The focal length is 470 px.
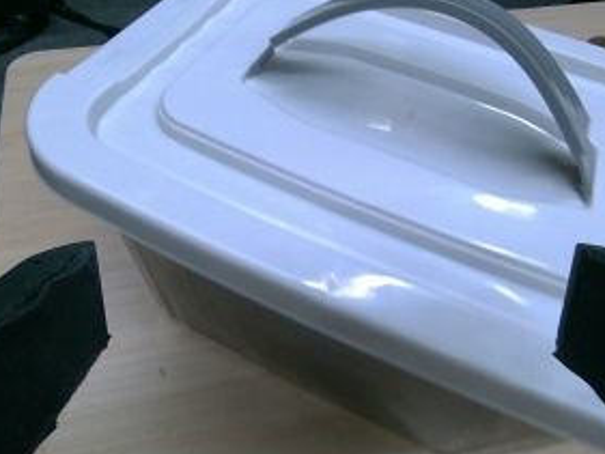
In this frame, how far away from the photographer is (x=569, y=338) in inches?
3.26

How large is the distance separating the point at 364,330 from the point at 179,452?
135 millimetres

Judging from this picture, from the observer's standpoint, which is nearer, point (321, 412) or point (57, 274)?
point (57, 274)

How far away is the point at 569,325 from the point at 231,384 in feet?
0.61

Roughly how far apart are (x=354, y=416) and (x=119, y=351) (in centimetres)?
12.5

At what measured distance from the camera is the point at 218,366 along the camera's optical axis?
0.789 feet

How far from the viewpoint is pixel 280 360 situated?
22.9cm

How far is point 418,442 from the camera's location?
226 millimetres

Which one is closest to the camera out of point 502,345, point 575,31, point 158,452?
point 502,345

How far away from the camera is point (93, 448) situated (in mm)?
213

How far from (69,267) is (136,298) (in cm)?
19.5

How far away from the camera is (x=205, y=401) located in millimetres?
230

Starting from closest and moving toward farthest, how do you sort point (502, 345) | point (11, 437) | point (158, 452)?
point (11, 437) < point (502, 345) < point (158, 452)

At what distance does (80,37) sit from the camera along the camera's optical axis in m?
1.46

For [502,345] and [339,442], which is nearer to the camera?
[502,345]

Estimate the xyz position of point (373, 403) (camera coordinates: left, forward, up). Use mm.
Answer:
(-33, 219, -83)

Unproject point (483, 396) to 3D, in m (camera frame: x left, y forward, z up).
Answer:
(-0.050, 0.130, -0.047)

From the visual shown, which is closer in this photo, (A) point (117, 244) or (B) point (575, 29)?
(A) point (117, 244)

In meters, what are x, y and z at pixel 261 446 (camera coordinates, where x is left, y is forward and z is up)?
(0.020, 0.220, -0.105)

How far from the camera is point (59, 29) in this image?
58.17 inches

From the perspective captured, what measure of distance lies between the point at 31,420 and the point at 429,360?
3.92 inches

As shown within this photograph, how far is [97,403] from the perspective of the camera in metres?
0.22

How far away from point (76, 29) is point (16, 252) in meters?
1.49
